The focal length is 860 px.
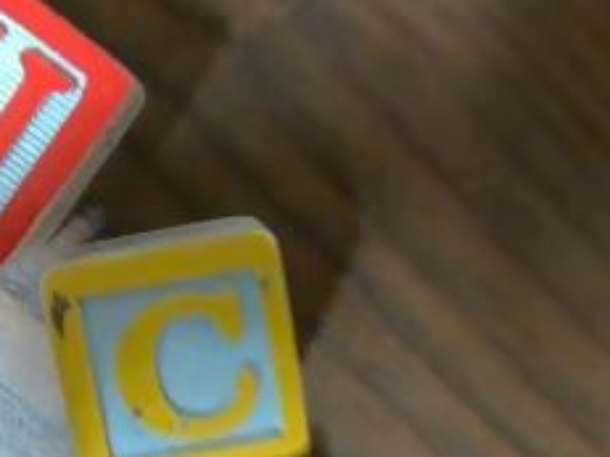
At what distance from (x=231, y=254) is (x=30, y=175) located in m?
0.026

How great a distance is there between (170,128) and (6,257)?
40mm

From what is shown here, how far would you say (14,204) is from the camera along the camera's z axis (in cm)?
10.3

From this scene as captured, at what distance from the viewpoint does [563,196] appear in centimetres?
14.4

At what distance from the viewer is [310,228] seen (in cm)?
13.9

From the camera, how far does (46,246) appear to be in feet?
0.437

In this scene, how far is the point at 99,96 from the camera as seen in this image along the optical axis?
0.339 ft

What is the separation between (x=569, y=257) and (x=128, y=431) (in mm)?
79

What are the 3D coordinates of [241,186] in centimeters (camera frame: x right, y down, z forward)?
(-1.0, -0.6, 13.7)

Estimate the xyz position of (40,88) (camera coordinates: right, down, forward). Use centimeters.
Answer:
(-3.1, -1.6, 10.2)

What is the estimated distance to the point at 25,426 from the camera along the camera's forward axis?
0.135 meters

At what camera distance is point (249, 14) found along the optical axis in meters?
0.135

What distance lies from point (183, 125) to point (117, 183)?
14mm

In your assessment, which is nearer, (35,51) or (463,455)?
(35,51)

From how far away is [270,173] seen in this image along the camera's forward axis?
0.137 m

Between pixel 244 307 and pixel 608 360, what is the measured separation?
0.073m

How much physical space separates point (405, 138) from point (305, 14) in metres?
0.025

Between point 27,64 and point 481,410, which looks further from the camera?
point 481,410

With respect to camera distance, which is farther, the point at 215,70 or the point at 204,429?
the point at 215,70

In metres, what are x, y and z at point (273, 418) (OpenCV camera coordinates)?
(-0.004, 0.024, 0.109)

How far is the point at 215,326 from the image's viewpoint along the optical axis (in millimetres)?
107
